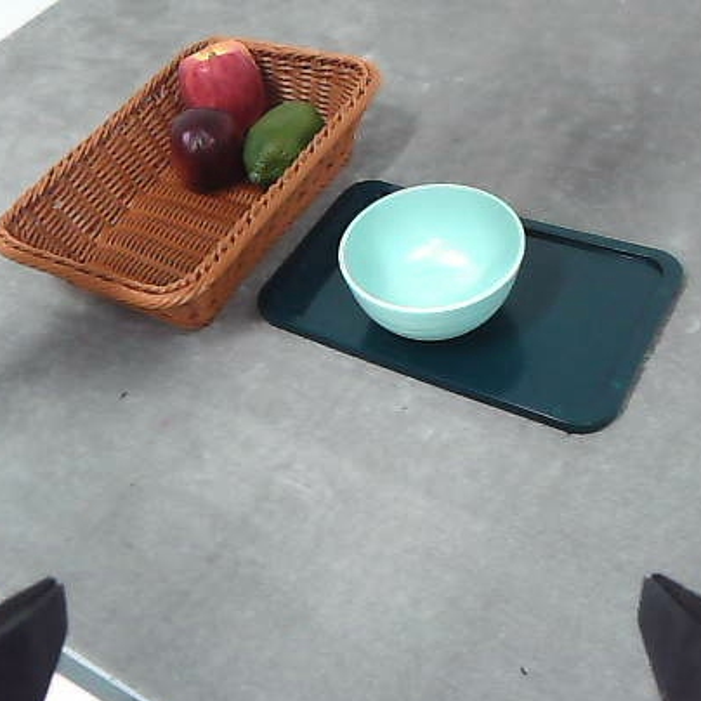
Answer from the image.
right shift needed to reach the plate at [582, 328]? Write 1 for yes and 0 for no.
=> 1
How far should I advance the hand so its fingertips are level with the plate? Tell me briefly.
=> The plate is 39.8 cm ahead.
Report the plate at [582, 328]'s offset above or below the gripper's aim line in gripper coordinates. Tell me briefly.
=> Move 6.3 cm down.
